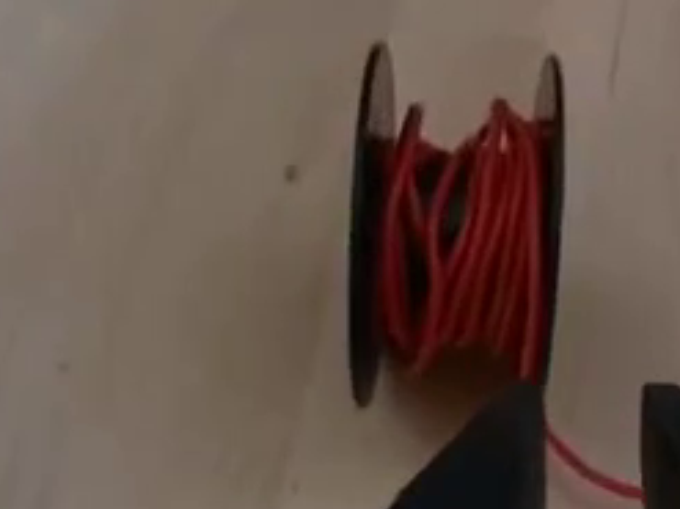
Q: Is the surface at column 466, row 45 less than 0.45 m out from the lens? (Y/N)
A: Y
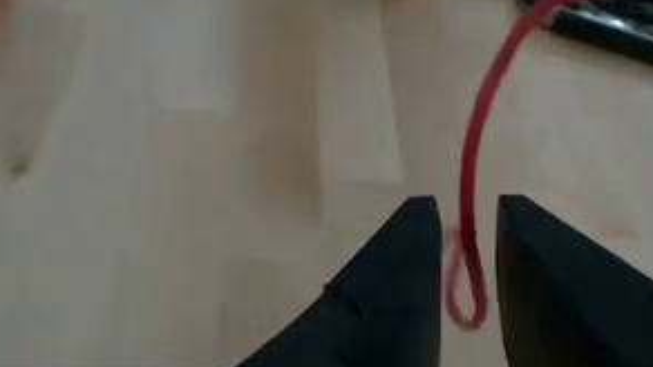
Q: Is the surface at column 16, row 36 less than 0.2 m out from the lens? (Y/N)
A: N
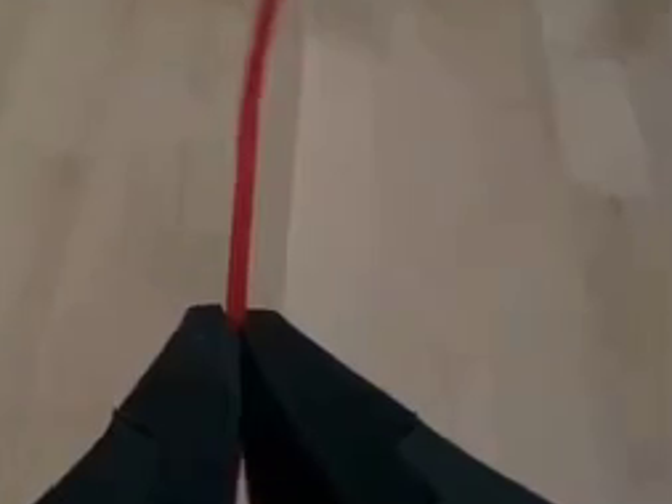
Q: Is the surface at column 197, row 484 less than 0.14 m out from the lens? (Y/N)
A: Y
